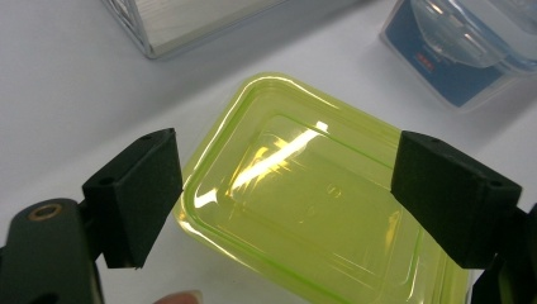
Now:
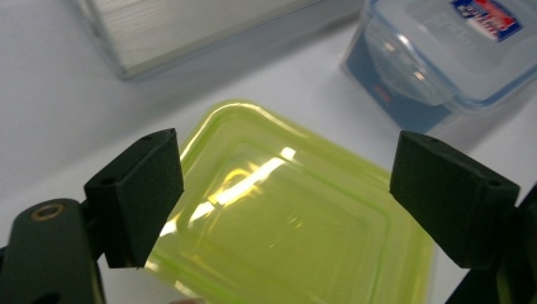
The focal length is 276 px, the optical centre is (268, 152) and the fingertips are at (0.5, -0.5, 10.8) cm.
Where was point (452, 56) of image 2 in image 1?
[506, 15]
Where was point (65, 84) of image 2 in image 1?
[93, 64]
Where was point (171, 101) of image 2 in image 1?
[200, 79]
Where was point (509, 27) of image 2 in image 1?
out of view
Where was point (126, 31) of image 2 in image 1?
[151, 10]
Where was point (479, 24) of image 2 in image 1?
out of view
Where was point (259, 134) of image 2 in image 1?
[294, 106]
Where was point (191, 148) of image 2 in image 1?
[227, 122]
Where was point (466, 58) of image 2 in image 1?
[520, 17]
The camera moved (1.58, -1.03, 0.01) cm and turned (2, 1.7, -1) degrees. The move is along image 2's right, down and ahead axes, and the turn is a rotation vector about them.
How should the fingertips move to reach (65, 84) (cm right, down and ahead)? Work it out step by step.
Match in image 1: (93, 64)
Lens distortion: small
Corrected for the turn = (93, 64) rotated by (-2, -1.7, 1) degrees = (85, 70)
Parallax in x = 85 - 65 = 20 px
Pixels from centre = 85 - 268 = -183 px
Depth = (focal length * move right - pixels from centre * move ahead) / parallax = (276 * 1.58 - (-183) * 0.01) / 20 = (436.08 - (-1.83)) / 20 = 437.91 / 20 = 21.9 cm
Right of the camera: about -16.3 cm
Down from the camera: about -5.5 cm
Offset = (right, down, depth) - fingertips = (-16.3, -5.5, 21.9) - (0.5, -0.5, 10.8) = (-16.8, -5.0, 11.1) cm
If I closed now, would that point be between the fingertips? no
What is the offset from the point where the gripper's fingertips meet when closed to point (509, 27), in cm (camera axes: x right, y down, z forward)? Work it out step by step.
Match in image 1: out of view, so can't triangulate
Depth by eye: about 22.3 cm
Right of the camera: about 19.7 cm
Down from the camera: about -10.2 cm
Offset = (right, down, depth) - fingertips = (19.7, -10.2, 22.3) - (0.5, -0.5, 10.8) = (19.2, -9.7, 11.5) cm
If I closed now, would that point be between the fingertips? no
